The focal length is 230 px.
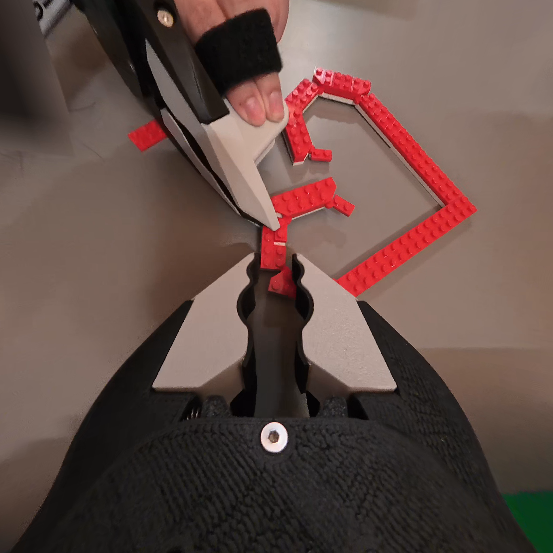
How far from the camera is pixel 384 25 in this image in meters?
0.229

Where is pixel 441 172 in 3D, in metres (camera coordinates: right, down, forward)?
(0.129, -0.081, 0.182)

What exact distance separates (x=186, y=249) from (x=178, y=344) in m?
0.092

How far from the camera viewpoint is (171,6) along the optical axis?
0.293 feet

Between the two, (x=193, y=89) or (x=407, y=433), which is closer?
(x=407, y=433)

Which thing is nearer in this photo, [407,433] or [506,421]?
[407,433]

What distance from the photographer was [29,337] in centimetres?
13.3

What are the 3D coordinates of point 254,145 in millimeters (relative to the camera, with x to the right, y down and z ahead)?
(-12, -73, 128)

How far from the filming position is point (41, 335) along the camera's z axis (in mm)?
134

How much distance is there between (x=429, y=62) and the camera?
221 mm

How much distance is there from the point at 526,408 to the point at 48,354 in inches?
11.45

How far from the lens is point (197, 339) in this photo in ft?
0.256

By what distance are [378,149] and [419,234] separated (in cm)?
8.0

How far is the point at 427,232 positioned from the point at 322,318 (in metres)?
0.128

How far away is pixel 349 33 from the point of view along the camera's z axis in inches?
8.74

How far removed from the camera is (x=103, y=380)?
0.131m

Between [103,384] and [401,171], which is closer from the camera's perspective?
[103,384]

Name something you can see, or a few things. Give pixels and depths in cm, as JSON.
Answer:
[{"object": "black strap", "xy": [241, 51], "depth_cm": 10.7}, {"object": "loose red plate", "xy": [146, 136], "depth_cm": 17.1}, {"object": "grey table", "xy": [119, 269], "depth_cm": 14.7}]
